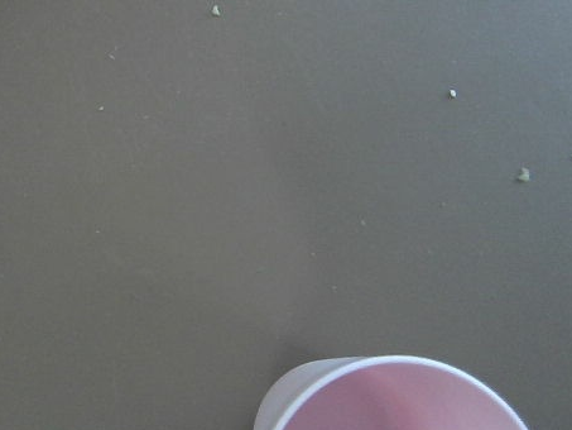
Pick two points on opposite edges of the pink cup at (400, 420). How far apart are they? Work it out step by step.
True size: about 9.2 cm
Edge pixels: (255, 420), (520, 420)
Size in the image = 520 - 255 = 265 px
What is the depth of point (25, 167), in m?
0.240
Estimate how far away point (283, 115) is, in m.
0.254
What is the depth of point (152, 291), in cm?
23.5
